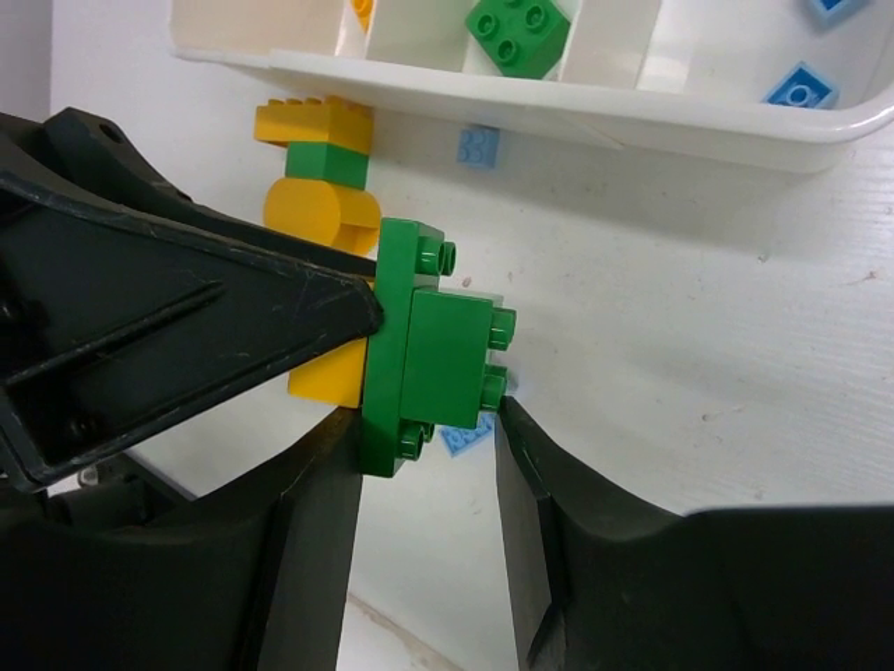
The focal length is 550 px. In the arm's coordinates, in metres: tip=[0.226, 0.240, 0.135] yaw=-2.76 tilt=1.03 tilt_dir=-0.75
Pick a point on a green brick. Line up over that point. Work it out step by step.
Green brick: pixel (521, 31)
Going straight down, the gripper lands at: (430, 410)
Gap right in the picture ≈ -0.013 m, ignoring height (the point only appears right of the landing spot because of the viewpoint)
Gap up in the picture ≈ 0.144 m
Picture right, in the arm's axes = (cos(yaw), sin(yaw)) = (cos(-2.76), sin(-2.76)) = (-0.928, -0.372)
Picture up, in the arm's axes = (-sin(yaw), cos(yaw)) = (0.372, -0.928)
Move = gap right · picture right + gap up · picture up = -0.013 · (-0.928, -0.372) + 0.144 · (0.372, -0.928) = (0.066, -0.129) m
New position = tip + move = (0.226, 0.240) + (0.066, -0.129) = (0.292, 0.111) m
Distance to move = √(0.066² + (-0.129)²) = 0.145 m
Lined up to begin with (within 0.02 m)? 0.145 ≥ 0.02, so no
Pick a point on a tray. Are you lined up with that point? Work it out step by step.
Tray: pixel (559, 99)
Going straight down, the gripper lands at: (430, 410)
Gap right in the picture ≈ 0.031 m
Gap up in the picture ≈ 0.081 m
Picture right, in the arm's axes = (cos(yaw), sin(yaw)) = (cos(-2.76), sin(-2.76)) = (-0.928, -0.372)
Picture up, in the arm's axes = (-sin(yaw), cos(yaw)) = (0.372, -0.928)
Move = gap right · picture right + gap up · picture up = 0.031 · (-0.928, -0.372) + 0.081 · (0.372, -0.928) = (0.001, -0.087) m
New position = tip + move = (0.226, 0.240) + (0.001, -0.087) = (0.227, 0.153) m
Distance to move = √(0.001² + (-0.087)²) = 0.087 m
Lined up (within 0.02 m)? 0.087 ≥ 0.02, so no
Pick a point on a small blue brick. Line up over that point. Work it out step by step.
Small blue brick: pixel (479, 147)
Going straight down, the gripper lands at: (430, 410)
Gap right in the picture ≈ -0.046 m, ignoring height (the point only appears right of the landing spot because of the viewpoint)
Gap up in the picture ≈ 0.109 m
Picture right, in the arm's axes = (cos(yaw), sin(yaw)) = (cos(-2.76), sin(-2.76)) = (-0.928, -0.372)
Picture up, in the arm's axes = (-sin(yaw), cos(yaw)) = (0.372, -0.928)
Move = gap right · picture right + gap up · picture up = -0.046 · (-0.928, -0.372) + 0.109 · (0.372, -0.928) = (0.083, -0.084) m
New position = tip + move = (0.226, 0.240) + (0.083, -0.084) = (0.309, 0.156) m
Distance to move = √(0.083² + (-0.084)²) = 0.118 m
Lined up to begin with (within 0.02 m)? 0.118 ≥ 0.02, so no
